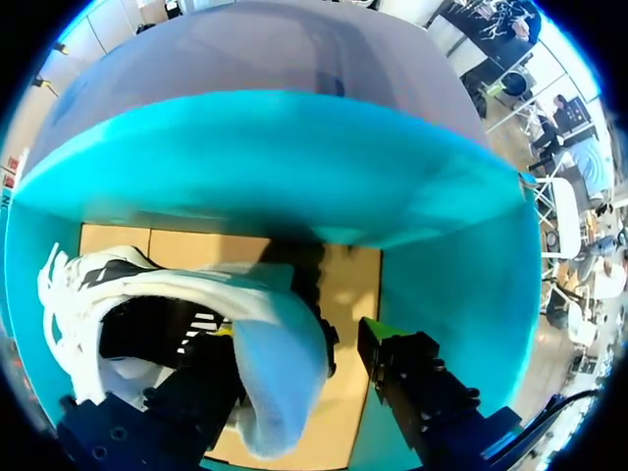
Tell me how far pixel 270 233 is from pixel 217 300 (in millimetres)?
70

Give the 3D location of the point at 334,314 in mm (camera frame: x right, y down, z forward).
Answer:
(17, 60, 161)

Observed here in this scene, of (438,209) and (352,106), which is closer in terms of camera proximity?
(352,106)

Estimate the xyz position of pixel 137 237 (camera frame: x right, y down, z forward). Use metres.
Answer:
(-0.168, -0.002, 0.147)

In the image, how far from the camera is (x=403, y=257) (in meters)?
0.135

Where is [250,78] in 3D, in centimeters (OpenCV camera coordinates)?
(-7.6, -20.1, 19.0)

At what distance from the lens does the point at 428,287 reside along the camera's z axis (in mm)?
102

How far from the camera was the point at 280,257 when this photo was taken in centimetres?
16.2

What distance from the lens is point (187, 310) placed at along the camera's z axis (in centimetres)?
10.7

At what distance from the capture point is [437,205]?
6.4 cm

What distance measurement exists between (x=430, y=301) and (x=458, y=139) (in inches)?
3.62

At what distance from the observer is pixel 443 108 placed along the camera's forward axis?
0.222m

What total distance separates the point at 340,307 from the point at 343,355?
0.045 m

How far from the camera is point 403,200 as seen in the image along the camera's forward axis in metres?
0.065

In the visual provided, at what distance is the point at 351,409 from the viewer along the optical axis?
150 millimetres

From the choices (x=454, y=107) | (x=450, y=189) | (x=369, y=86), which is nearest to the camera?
(x=450, y=189)

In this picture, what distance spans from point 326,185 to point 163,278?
79 mm

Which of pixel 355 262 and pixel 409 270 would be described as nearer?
pixel 409 270

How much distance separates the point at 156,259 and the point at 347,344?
0.607ft

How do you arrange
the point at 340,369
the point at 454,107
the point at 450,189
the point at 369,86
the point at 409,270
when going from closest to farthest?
the point at 450,189 < the point at 409,270 < the point at 340,369 < the point at 369,86 < the point at 454,107

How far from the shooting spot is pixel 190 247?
0.504 feet

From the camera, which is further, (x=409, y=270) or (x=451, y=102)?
(x=451, y=102)

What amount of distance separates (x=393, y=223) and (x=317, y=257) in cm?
8.4
